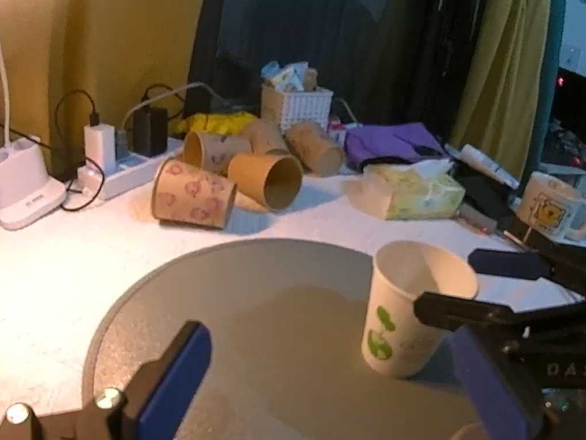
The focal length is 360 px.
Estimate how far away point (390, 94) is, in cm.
118.0
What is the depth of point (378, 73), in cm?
109.0
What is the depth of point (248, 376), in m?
0.225
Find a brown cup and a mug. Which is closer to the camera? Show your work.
Brown cup: pixel (194, 195), depth ~ 34.2 cm
Mug: pixel (551, 203), depth ~ 46.5 cm
Compare the depths: 34.2 < 46.5
Answer: brown cup
